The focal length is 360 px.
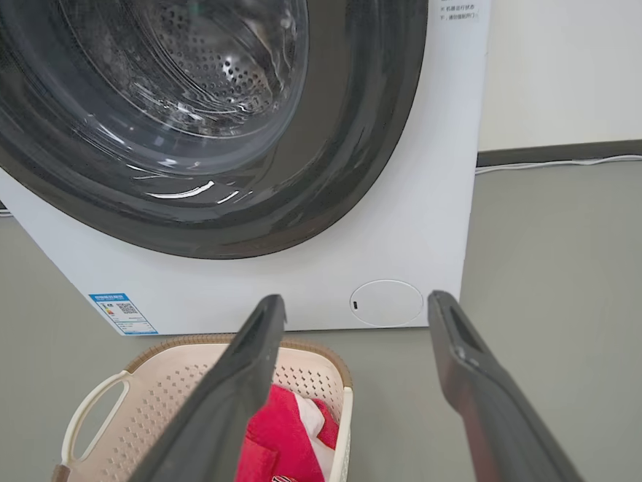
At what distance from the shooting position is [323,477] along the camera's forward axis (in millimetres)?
389

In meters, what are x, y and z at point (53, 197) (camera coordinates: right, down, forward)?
(-0.312, -0.050, 0.434)

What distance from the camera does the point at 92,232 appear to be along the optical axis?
0.499 metres

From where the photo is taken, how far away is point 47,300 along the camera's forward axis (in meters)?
0.839

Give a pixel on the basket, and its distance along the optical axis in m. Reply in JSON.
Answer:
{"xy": [146, 396], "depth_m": 0.481}

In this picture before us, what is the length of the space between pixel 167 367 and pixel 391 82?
0.451m

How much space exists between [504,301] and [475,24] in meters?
0.422

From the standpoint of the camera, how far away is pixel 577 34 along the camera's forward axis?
60.0 centimetres

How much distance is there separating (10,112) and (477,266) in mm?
669

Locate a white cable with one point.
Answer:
(623, 157)

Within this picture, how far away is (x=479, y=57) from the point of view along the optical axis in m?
0.295

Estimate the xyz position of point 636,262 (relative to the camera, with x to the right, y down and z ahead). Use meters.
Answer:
(0.519, 0.035, 0.538)

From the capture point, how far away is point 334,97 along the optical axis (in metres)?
0.300

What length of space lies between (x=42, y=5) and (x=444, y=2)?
372 mm

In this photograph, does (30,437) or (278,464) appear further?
(30,437)

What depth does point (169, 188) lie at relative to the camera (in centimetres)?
41.7

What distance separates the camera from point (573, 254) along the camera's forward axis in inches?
22.94

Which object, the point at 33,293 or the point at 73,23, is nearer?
the point at 73,23

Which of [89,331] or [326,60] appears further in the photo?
[89,331]
